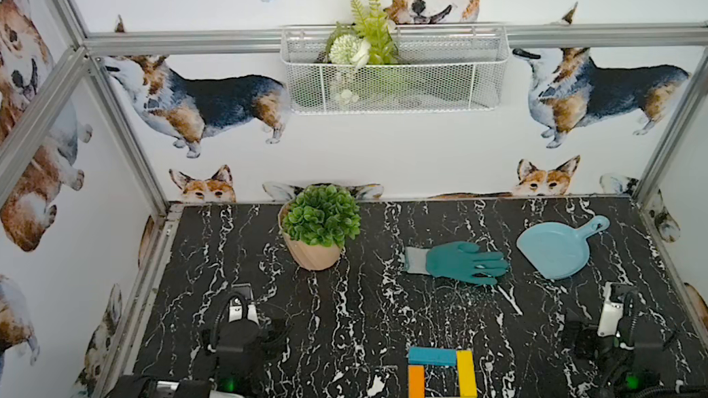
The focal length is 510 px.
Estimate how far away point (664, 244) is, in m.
1.214
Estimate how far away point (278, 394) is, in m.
0.930
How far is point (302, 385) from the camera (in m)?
0.941
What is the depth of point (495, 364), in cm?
96.7
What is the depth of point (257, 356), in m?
0.758
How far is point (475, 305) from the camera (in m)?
1.049
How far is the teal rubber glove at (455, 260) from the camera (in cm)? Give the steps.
Actual size: about 22.8 cm
Endpoints: (403, 253), (507, 268)
Size in the image = sqrt((507 - 403)^2 + (268 - 253)^2) = 105 px
Depth = focal length * actual size / size in the image = 510 * 22.8 / 105 = 110.7 cm
